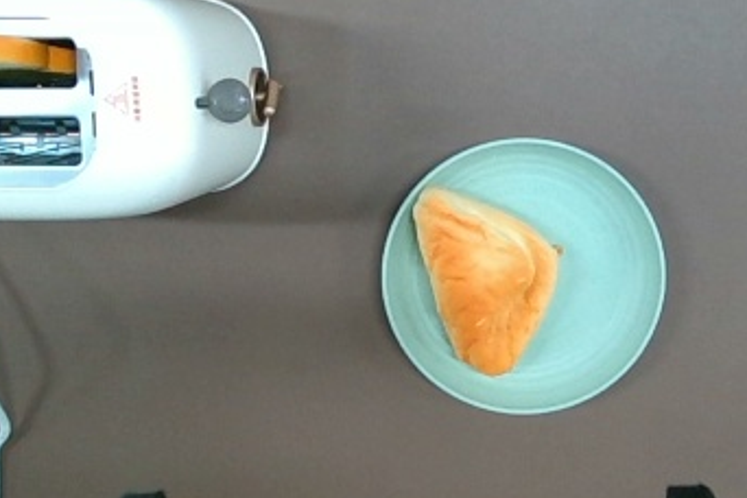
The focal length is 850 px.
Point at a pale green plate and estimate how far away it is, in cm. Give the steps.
Location: (610, 300)
Edges: (381, 276), (665, 276)
Apparent size = 665 - 381 = 284 px
True size ≈ 20.3 cm
Depth = focal length * true size / apparent size = 850 * 20.3 / 284 = 60.8 cm
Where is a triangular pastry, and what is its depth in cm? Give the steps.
Location: (485, 276)
Edges: (422, 256), (543, 317)
Apparent size = sqrt((543 - 422)^2 + (317 - 256)^2) = 136 px
True size ≈ 9.6 cm
Depth = focal length * true size / apparent size = 850 * 9.6 / 136 = 60.0 cm
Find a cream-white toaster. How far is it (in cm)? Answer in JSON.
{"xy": [153, 138], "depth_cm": 44.7}
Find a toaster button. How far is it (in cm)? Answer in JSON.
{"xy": [230, 97], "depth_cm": 46.0}
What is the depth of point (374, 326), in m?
0.628
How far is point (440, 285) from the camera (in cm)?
57.7
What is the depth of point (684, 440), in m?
0.635
